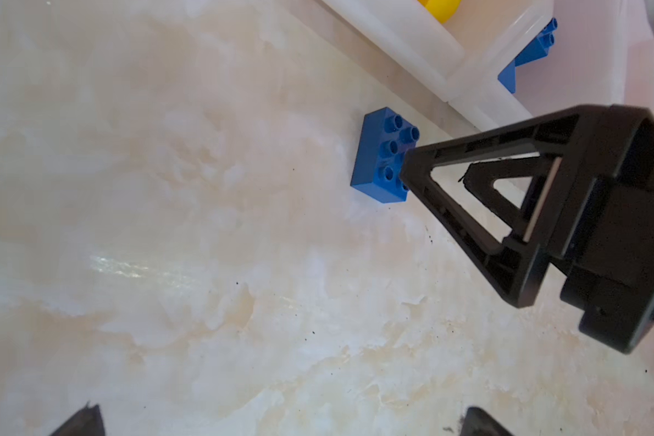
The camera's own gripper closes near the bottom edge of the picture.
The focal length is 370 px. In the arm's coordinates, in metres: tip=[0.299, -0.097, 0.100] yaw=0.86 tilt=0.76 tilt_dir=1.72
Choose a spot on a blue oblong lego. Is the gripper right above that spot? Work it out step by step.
Blue oblong lego: at (383, 161)
Where the gripper would land: (173, 345)
Offset right in the image ≈ 0.121 m
Offset up in the image ≈ 0.091 m
Image right, in the arm's axes = (cos(yaw), sin(yaw)) = (cos(0.86), sin(0.86)) = (0.652, 0.758)
Image up, in the arm's axes = (-sin(yaw), cos(yaw)) = (-0.758, 0.652)
Move = offset right × image right + offset up × image up = 0.121 × (0.652, 0.758) + 0.091 × (-0.758, 0.652) = (0.010, 0.151) m
Target = tip + move = (0.299, -0.097) + (0.010, 0.151) = (0.309, 0.054) m
Length of the move = √(0.010² + 0.151²) = 0.151 m
Lined up (within 0.02 m)? 0.151 ≥ 0.02, so no
